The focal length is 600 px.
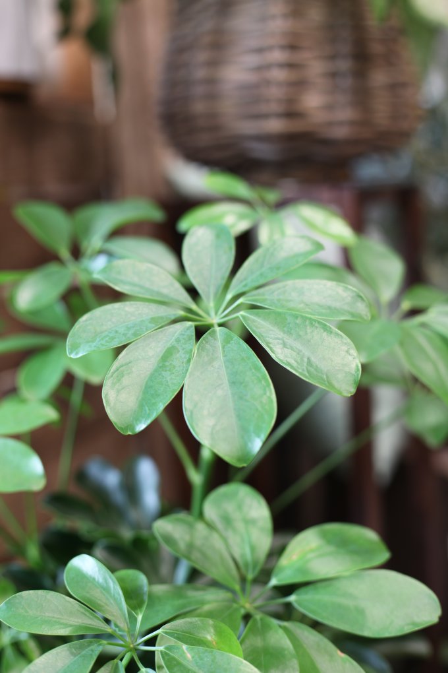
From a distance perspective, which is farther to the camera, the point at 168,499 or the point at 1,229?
the point at 168,499

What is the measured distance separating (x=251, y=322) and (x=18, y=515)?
31.5 inches

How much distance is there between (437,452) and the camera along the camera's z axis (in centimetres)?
106

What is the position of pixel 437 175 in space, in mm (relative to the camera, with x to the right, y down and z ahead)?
(440, -333, 1236)

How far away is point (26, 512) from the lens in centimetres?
96

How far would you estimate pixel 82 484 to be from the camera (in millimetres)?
549

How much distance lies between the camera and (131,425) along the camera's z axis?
0.80 ft

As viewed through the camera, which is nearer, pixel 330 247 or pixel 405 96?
pixel 405 96

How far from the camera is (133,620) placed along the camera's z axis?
0.29m

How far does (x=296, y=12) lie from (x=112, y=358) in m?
0.52

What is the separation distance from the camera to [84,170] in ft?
3.71

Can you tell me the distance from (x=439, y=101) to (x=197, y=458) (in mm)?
916

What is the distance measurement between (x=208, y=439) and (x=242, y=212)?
0.91 feet

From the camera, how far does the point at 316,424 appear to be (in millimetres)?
1216

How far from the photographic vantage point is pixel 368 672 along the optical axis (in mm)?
413

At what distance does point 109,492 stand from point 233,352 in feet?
1.08

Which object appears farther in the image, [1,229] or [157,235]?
[157,235]

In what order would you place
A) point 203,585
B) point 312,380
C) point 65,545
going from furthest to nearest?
1. point 65,545
2. point 203,585
3. point 312,380

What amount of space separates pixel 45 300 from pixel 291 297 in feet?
0.71

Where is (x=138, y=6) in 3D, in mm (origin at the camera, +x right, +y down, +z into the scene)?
(-179, -689, 1253)

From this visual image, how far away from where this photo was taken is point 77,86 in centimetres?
119

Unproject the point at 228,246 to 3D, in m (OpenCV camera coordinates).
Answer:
(0.00, -0.05, 0.32)

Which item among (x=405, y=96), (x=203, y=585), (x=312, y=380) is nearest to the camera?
(x=312, y=380)
